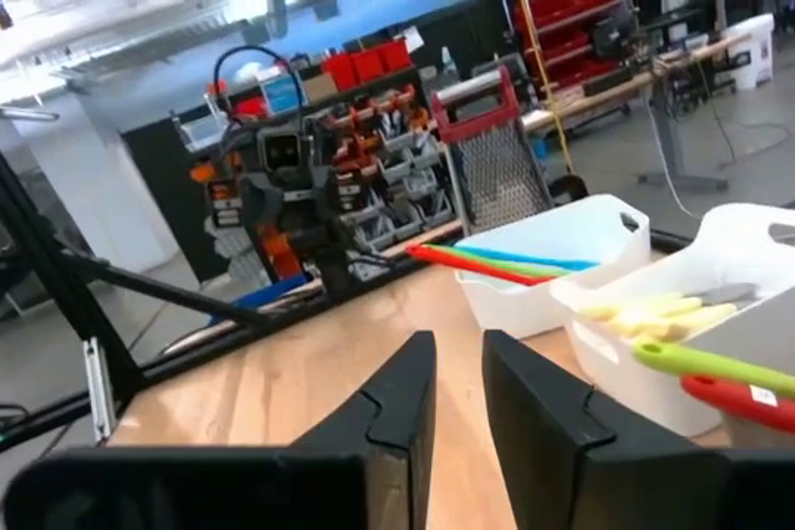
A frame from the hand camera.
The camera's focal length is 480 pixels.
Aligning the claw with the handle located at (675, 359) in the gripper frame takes 122 millimetres right and 70 millimetres down.
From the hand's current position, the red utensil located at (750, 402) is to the right.
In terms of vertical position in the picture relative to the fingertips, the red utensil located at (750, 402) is further down.
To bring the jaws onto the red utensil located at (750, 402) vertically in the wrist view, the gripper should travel 77 millimetres down.
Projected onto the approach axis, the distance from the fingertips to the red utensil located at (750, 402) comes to 85 millimetres.
